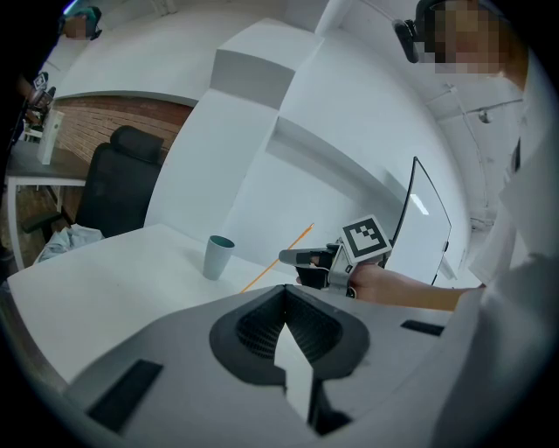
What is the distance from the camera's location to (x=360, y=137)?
0.650 m

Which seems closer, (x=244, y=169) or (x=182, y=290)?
(x=182, y=290)

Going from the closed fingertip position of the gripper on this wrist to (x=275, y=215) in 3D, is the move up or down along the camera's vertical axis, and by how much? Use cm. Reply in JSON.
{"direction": "up", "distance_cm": 9.4}

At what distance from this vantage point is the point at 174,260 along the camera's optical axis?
1.111 feet

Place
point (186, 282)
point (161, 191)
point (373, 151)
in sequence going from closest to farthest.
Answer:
point (186, 282) → point (161, 191) → point (373, 151)

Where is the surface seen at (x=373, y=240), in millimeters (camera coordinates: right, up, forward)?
(132, -25, 165)

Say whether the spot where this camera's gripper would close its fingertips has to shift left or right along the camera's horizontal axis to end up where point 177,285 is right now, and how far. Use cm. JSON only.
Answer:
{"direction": "left", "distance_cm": 26.7}

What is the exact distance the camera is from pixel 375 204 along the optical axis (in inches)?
35.39

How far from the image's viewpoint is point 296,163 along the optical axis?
0.768 metres

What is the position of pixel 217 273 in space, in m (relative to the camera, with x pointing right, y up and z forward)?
(-0.189, -0.152, 0.357)

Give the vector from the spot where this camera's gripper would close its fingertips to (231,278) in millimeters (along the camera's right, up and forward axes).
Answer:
(-175, -137, 301)

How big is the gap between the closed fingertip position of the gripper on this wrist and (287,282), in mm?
499

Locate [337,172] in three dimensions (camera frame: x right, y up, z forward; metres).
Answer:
(0.379, 0.334, 0.816)

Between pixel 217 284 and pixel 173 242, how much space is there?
0.848ft

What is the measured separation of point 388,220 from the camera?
3.093ft

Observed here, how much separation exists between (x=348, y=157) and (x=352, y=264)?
0.709m

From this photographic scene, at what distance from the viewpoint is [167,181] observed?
490 mm

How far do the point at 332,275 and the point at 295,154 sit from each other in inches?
30.31

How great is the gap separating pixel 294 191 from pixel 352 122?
565 millimetres

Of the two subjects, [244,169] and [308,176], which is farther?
[308,176]

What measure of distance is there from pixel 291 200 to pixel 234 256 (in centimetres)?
45.6

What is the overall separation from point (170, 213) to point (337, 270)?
0.692 m

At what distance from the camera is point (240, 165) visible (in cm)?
53.9

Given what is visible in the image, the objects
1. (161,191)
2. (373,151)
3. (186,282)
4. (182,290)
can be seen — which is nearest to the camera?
(182,290)

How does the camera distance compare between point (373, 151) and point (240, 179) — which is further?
point (373, 151)

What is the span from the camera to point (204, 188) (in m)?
0.525

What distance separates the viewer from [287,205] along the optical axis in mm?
793
